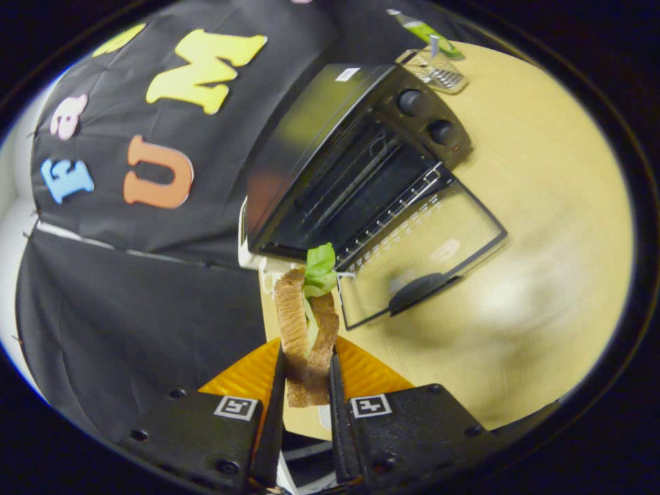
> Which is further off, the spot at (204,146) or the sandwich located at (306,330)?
The spot at (204,146)
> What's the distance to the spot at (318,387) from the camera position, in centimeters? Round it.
Around 10 cm
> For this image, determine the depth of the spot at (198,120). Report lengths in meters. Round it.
Around 0.49 m
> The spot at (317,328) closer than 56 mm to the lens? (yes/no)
No
